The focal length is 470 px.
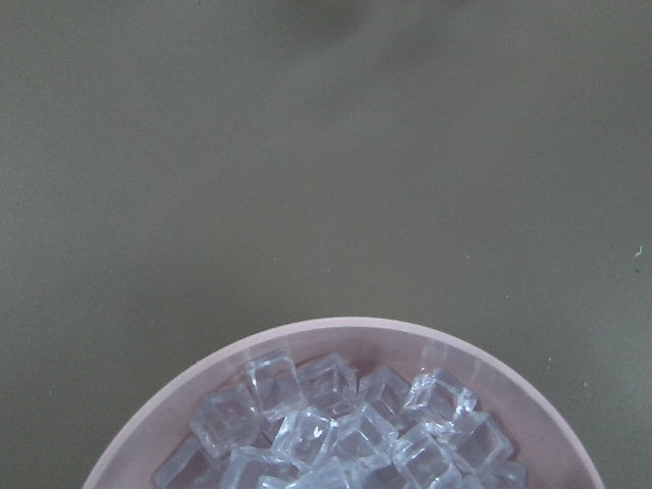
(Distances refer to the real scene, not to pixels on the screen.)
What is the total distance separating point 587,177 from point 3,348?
1.124 feet

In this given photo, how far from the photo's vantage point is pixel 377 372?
0.232 meters

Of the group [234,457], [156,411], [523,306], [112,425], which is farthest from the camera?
[523,306]

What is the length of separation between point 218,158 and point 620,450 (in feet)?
0.936

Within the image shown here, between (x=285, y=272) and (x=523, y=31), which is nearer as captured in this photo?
(x=285, y=272)

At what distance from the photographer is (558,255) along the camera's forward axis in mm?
279

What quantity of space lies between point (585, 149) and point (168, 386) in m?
0.266

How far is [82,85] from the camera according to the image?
26.4 cm

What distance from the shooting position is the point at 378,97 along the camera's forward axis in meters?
0.278

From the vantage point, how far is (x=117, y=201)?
26.1cm

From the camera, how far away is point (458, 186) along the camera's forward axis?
27.7cm

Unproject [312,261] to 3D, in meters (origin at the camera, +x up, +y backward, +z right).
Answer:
(-0.008, -0.267, -0.008)

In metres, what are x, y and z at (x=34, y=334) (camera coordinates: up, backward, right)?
(-0.047, -0.251, -0.155)

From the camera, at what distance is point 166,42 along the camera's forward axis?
0.887 feet

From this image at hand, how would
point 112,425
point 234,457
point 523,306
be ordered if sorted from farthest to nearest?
point 523,306
point 112,425
point 234,457

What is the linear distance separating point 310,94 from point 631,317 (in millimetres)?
230

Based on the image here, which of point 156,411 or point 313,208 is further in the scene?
point 313,208

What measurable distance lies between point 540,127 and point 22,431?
0.335m

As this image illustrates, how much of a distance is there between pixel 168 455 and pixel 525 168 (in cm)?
24.5

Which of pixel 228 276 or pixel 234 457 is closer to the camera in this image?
pixel 234 457

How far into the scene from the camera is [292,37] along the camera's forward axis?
27.7 cm

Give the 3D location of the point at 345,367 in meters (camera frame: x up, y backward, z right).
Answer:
(-0.058, -0.230, 0.009)

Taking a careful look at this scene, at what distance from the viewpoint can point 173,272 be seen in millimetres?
260
